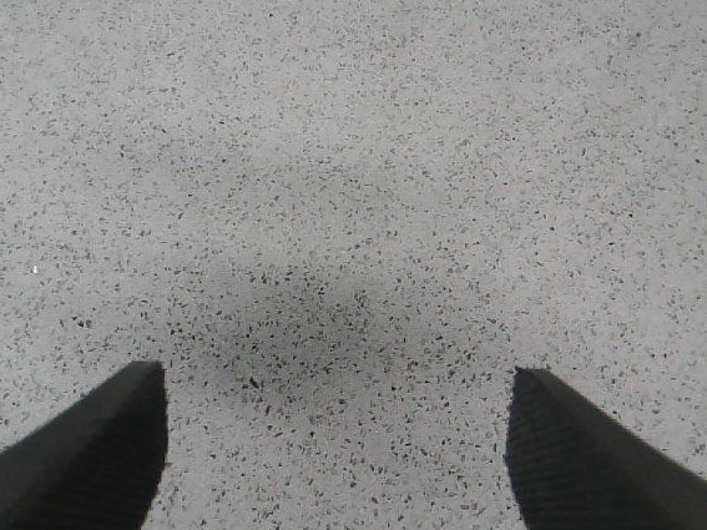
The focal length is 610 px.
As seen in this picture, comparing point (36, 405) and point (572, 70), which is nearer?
point (36, 405)

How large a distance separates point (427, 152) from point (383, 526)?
7.27 inches

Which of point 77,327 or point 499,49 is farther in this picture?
point 499,49

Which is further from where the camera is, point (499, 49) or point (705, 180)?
point (499, 49)

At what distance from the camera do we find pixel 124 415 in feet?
0.31

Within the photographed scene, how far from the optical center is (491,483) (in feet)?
0.86

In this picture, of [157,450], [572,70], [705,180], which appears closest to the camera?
[157,450]

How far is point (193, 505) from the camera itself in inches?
10.07

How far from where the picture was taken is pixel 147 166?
0.32 metres

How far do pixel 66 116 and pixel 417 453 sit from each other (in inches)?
9.93

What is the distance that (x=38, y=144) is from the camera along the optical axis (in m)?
0.32

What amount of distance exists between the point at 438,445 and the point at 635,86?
22.9 cm

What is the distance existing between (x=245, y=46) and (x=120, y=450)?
304 millimetres

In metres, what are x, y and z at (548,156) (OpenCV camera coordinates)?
(0.103, -0.058, 0.329)

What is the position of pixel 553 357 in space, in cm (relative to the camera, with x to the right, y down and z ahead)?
(9.1, 4.2, 28.5)

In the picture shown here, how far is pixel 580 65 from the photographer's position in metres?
0.35

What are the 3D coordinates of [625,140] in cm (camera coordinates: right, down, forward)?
(14.5, -6.7, 33.4)

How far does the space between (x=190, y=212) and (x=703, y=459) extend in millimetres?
260

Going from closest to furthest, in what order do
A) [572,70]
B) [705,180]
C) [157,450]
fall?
[157,450], [705,180], [572,70]

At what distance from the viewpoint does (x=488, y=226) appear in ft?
1.02

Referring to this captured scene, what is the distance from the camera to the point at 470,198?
1.041 ft

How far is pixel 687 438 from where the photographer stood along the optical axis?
27.2 centimetres

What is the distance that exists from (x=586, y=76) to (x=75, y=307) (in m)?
0.30
